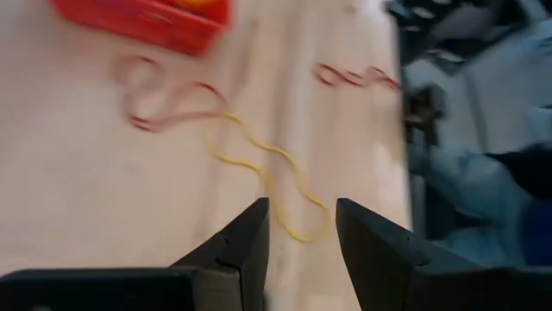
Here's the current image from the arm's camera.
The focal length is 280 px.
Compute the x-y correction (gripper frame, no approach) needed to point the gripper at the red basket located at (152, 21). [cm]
The alignment correction needed for the red basket in the gripper's own frame is 11.9 centimetres left and 8.5 centimetres up.

